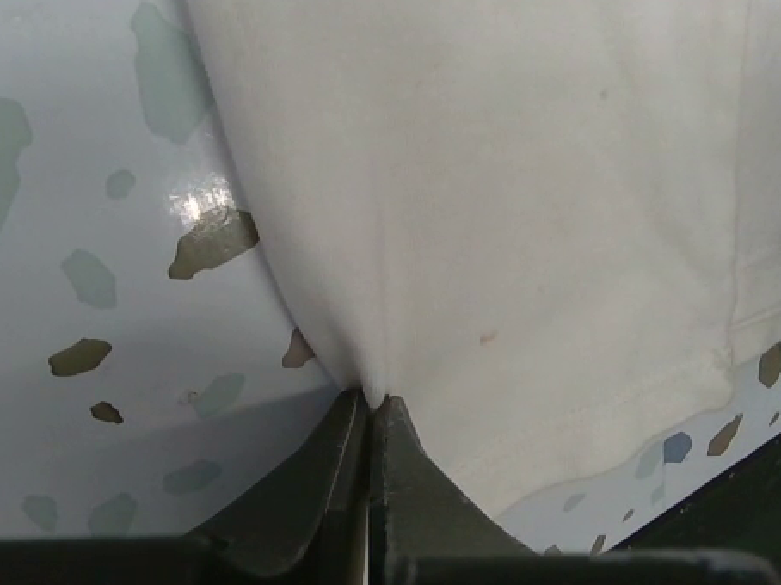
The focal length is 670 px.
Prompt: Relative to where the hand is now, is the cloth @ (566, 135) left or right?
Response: right

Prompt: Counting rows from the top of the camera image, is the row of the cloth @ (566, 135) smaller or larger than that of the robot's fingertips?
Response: smaller

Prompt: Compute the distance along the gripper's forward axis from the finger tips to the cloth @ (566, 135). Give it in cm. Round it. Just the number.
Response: 5

